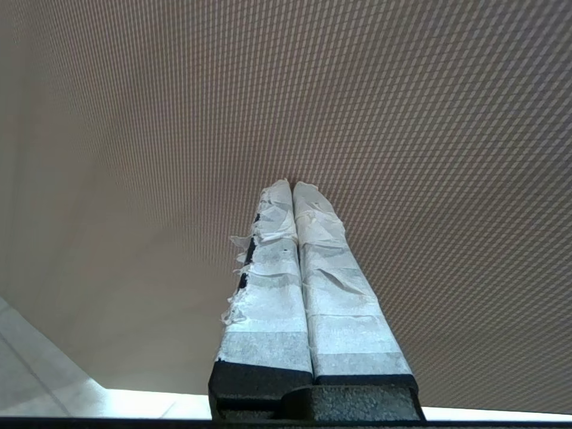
### How far off is pixel (385, 142) from whoever took this picture?
(1) 10.9 cm
(2) 5.3 cm
1

### How far off is pixel (324, 115) from whoever took this picture?
(1) 11.3 cm
(2) 7.1 cm
1

### How far off is pixel (431, 162) from whoever took this picture?
(1) 7.4 cm
(2) 11.0 cm
2

### How far off is pixel (46, 357) from whoever took this picture?
(1) 64.7 cm
(2) 142.1 cm
(3) 29.4 cm
(4) 312.2 cm
1

### How far off is pixel (30, 348) from whoever took this picture?
(1) 126.5 cm
(2) 32.0 cm
(3) 251.7 cm
(4) 63.6 cm
4

### How far off is pixel (35, 362) from whoever took this picture?
(1) 18.8 cm
(2) 42.3 cm
(3) 63.4 cm
(4) 28.2 cm
3

